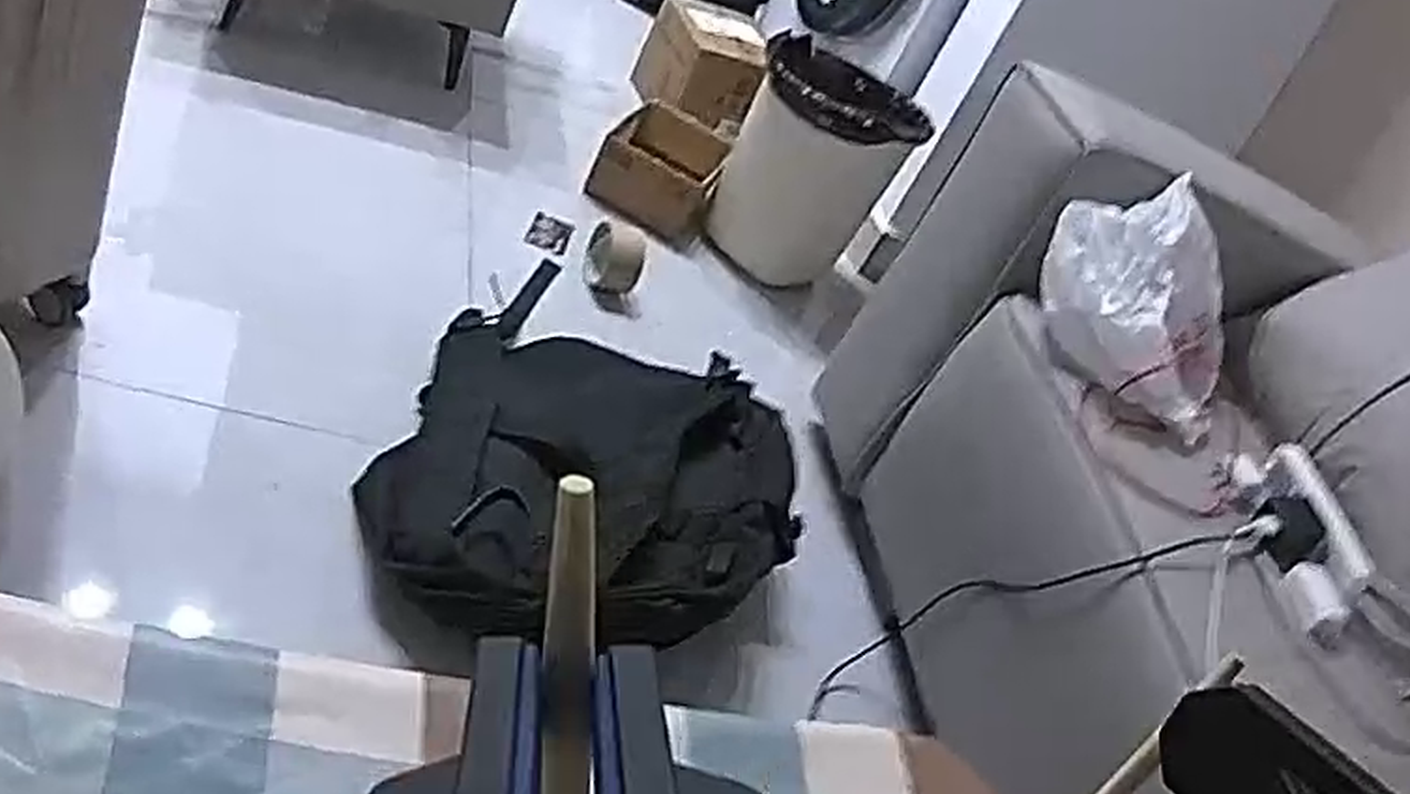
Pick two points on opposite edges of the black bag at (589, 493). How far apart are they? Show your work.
Physical size: about 35.0 cm
Opposite edges: (423, 393), (750, 591)
Apparent size = sqrt((750 - 423)^2 + (591 - 393)^2) = 382 px
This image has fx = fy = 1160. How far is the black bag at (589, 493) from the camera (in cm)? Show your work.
Distance from the camera = focal length * physical size / apparent size = 1160 * 35.0 / 382 = 106.3 cm
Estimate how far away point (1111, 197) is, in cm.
99.2
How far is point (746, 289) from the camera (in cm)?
155.4
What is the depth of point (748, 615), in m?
1.086
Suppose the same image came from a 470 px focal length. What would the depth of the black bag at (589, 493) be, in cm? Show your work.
Distance from the camera = focal length * physical size / apparent size = 470 * 35.0 / 382 = 43.1 cm
